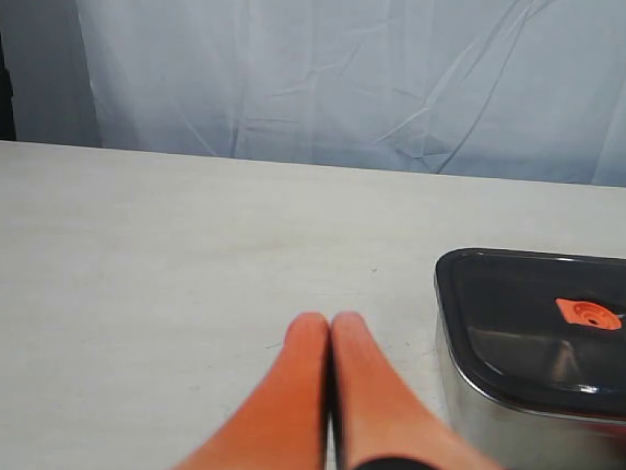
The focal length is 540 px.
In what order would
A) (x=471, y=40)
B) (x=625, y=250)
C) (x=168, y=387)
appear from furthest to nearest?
(x=471, y=40) → (x=625, y=250) → (x=168, y=387)

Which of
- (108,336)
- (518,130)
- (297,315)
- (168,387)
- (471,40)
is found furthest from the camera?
(518,130)

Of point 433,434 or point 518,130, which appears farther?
point 518,130

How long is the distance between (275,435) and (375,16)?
0.637 m

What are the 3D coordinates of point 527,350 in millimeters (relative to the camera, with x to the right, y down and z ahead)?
(120, 65, 306)

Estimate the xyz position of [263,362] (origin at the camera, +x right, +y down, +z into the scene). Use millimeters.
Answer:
(-34, 89, 384)

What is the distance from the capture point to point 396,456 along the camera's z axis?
6.7 centimetres

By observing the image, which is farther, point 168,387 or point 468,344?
point 168,387

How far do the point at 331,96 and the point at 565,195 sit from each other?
12.51 inches

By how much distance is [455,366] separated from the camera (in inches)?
11.50

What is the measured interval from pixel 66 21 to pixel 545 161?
64.2 cm

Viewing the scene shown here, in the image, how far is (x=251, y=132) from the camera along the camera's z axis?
0.728 m

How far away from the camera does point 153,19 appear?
2.166 ft

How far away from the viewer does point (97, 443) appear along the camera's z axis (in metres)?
0.323

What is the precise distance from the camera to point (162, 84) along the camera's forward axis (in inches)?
27.71

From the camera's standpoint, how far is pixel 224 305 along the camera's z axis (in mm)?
435

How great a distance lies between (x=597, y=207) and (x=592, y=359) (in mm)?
396

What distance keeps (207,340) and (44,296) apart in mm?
140

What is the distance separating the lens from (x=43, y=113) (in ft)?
2.427

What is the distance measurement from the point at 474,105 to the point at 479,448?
477 millimetres

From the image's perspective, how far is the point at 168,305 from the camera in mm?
431

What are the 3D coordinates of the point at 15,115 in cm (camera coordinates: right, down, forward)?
(-40.6, -16.4, 74.5)

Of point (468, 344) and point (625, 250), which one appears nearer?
point (468, 344)
